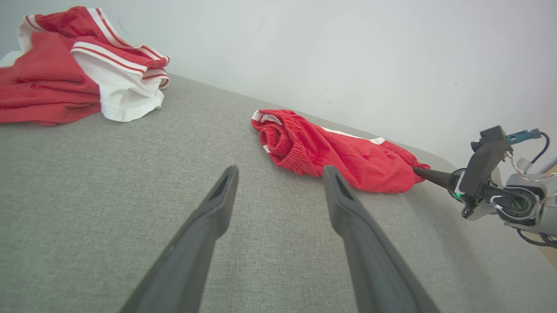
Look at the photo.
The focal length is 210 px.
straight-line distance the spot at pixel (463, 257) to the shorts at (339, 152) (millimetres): 228
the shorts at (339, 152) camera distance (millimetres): 284
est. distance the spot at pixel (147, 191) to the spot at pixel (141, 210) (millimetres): 20
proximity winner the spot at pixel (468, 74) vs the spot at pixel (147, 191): spot at pixel (147, 191)
